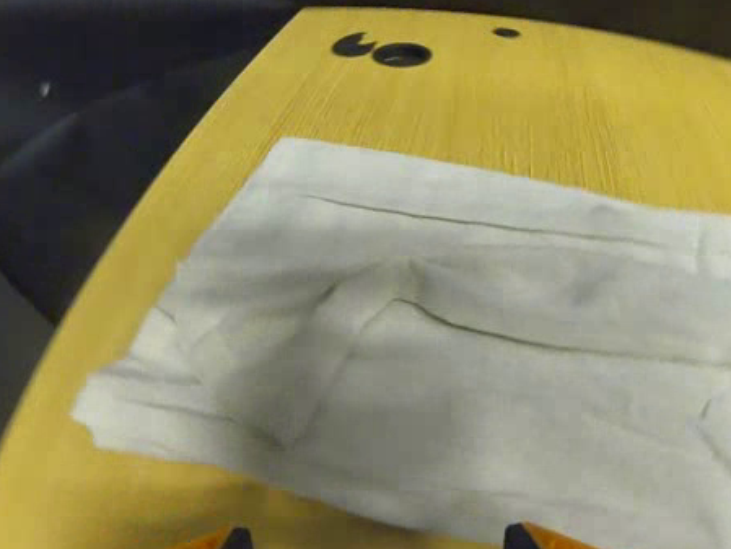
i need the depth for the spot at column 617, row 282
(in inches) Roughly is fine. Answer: approx. 10 in
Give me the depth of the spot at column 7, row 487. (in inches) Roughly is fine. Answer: approx. 8 in
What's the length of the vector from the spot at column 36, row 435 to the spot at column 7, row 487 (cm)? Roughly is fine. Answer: approx. 4 cm
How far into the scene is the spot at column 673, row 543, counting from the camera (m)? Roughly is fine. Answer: approx. 0.17 m
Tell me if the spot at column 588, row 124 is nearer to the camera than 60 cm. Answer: yes
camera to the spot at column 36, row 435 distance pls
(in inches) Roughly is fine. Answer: approx. 9 in
